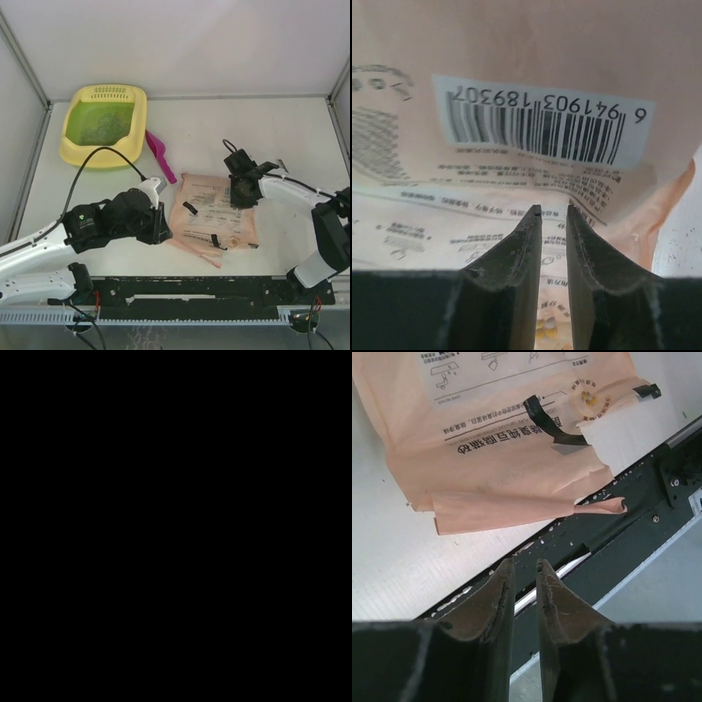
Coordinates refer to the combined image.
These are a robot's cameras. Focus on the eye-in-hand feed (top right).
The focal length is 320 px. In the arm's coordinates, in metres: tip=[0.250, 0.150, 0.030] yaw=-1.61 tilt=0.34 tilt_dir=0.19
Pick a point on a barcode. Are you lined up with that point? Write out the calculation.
Barcode: at (545, 124)
Where the gripper would land: (555, 197)
Offset right in the image ≈ -0.002 m
Offset up in the image ≈ 0.050 m
Image right, in the arm's axes = (cos(yaw), sin(yaw)) = (cos(-1.61), sin(-1.61)) = (-0.039, -0.999)
Image up, in the arm's axes = (-sin(yaw), cos(yaw)) = (0.999, -0.039)
Move = offset right × image right + offset up × image up = -0.002 × (-0.039, -0.999) + 0.050 × (0.999, -0.039) = (0.050, 0.000) m
Target = tip + move = (0.250, 0.150) + (0.050, 0.000) = (0.300, 0.150) m
Distance to move = √(0.050² + 0.000²) = 0.050 m
Lined up (within 0.02 m)? 0.050 ≥ 0.02, so no
